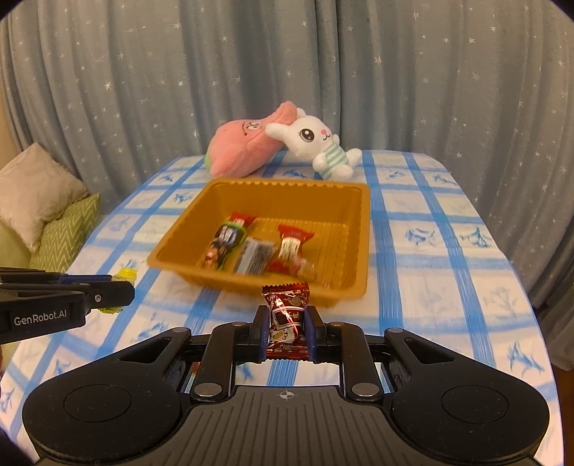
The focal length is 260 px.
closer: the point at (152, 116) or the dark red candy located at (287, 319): The dark red candy located at (287, 319)
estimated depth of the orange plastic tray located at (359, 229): 0.33 metres
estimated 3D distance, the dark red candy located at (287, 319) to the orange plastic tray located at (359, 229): 0.22 metres
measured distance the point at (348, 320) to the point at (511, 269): 0.29 metres
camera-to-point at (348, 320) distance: 0.30 metres
